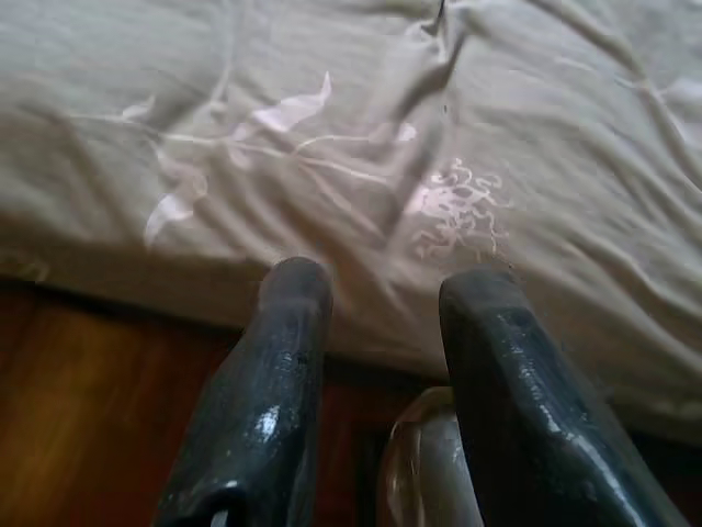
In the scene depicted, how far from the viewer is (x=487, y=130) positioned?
255 millimetres

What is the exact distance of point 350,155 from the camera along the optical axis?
0.810 feet

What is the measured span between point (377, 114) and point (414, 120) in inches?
0.84

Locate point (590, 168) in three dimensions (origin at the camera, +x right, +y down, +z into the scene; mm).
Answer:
(135, -55, 253)

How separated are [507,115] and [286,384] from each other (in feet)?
0.809

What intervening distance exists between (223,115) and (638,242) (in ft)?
0.801

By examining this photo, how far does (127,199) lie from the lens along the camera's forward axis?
0.793ft

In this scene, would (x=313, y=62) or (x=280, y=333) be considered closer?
(x=280, y=333)

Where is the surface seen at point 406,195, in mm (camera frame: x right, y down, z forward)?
(27, -38, 243)

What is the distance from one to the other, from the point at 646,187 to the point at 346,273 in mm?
180

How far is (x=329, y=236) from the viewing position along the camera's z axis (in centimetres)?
23.9

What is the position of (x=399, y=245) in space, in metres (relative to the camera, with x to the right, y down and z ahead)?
(0.023, -0.010, 0.240)

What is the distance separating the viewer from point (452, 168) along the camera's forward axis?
24.7 cm

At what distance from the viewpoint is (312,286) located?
0.085 meters

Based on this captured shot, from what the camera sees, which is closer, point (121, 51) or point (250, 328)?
point (250, 328)

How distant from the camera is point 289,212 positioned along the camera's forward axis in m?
0.239

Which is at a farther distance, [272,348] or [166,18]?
[166,18]

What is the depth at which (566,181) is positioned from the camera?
0.819 feet

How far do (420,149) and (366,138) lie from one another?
0.102 feet

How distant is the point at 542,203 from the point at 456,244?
0.054 meters

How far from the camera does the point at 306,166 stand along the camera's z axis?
9.59 inches
